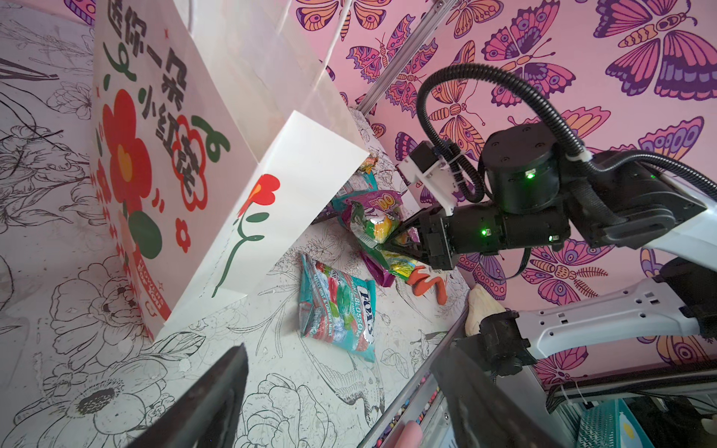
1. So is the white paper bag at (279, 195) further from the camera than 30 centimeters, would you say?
No
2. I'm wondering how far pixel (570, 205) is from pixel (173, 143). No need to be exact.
Somewhere around 34 centimeters.
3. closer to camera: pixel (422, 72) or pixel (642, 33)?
That would be pixel (642, 33).
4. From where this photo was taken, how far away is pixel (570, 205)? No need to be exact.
Depth: 24 centimeters.
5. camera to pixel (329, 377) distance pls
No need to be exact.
I'd say 35 centimeters.
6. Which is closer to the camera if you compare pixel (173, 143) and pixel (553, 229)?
Going with pixel (173, 143).
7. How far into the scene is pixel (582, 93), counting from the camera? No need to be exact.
It's roughly 59 centimeters from the lens.
